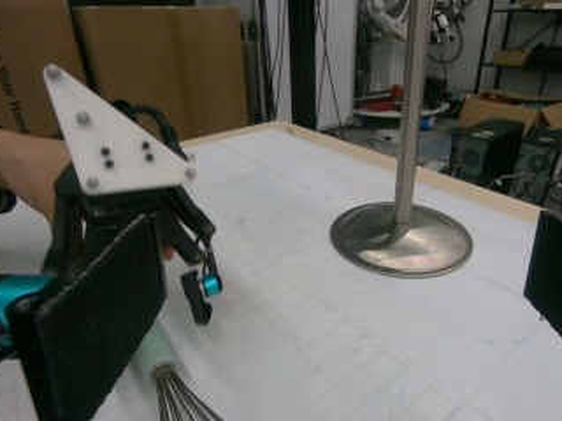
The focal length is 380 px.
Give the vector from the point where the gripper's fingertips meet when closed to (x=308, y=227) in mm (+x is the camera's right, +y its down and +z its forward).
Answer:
(16, 12, 321)

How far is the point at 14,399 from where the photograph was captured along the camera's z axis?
10.17 inches

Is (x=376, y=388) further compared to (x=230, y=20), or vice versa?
(x=230, y=20)

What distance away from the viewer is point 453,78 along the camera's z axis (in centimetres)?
345.0

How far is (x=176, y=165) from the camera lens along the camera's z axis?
9.18 inches

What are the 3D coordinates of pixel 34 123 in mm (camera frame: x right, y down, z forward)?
(-1103, -390, 1768)

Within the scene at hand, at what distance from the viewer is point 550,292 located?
82 millimetres

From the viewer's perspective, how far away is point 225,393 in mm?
250

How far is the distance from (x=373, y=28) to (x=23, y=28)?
2472mm

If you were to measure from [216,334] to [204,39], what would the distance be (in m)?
1.985

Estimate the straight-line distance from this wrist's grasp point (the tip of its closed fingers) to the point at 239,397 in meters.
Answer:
0.181

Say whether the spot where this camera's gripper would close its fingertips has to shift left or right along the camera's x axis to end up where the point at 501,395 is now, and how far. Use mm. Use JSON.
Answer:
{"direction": "right", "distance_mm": 124}

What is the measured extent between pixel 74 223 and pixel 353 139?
110.21 inches

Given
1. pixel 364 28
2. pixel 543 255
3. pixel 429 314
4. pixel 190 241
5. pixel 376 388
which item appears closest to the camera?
pixel 543 255

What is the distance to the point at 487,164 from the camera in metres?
1.644

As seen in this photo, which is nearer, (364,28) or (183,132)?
(183,132)

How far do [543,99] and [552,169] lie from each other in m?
1.307

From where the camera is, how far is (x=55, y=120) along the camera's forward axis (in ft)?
5.939

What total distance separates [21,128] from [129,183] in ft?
6.197

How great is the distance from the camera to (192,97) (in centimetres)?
204.1

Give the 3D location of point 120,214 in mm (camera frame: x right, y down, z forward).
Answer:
(-100, 3, 246)

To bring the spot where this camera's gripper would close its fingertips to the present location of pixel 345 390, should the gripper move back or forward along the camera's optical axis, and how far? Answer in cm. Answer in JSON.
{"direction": "forward", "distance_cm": 13.4}

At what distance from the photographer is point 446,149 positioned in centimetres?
261.6

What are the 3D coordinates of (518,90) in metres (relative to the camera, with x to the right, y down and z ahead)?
(1.992, -1.008, 3.060)

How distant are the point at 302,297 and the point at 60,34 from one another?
1.896 m

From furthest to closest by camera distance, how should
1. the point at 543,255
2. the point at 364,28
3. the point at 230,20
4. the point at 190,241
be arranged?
the point at 364,28
the point at 230,20
the point at 190,241
the point at 543,255
